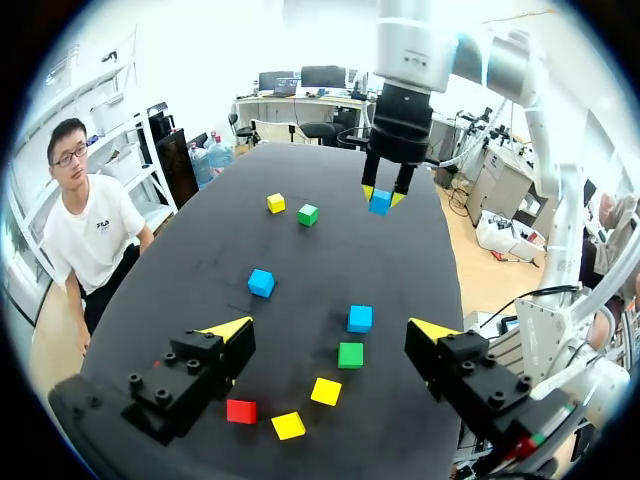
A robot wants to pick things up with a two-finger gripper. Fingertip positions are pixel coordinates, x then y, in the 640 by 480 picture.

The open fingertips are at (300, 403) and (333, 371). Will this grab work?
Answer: Yes

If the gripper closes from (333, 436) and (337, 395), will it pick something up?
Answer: No

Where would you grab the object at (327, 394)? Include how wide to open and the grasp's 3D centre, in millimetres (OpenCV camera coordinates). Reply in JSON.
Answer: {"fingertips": [[306, 386], [344, 397]], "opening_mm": 52, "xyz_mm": [-5, 188, 220]}

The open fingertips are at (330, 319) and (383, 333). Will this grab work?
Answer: Yes

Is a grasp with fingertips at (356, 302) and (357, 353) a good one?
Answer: No

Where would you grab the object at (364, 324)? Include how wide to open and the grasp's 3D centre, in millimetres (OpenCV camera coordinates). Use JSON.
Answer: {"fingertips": [[339, 319], [375, 323]], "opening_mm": 53, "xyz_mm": [41, 114, 293]}

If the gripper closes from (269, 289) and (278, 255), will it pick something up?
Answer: No

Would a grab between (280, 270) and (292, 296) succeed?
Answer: No

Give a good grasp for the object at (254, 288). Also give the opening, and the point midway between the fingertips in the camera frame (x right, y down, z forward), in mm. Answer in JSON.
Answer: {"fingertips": [[254, 267], [270, 308]], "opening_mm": 87, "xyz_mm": [-109, 68, 323]}

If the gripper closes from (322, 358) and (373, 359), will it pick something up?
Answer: Yes

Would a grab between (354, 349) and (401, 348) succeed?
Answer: No

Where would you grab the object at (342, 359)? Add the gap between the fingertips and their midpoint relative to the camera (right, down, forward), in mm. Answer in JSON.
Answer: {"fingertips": [[329, 357], [367, 357]], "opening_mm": 52, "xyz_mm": [26, 154, 255]}

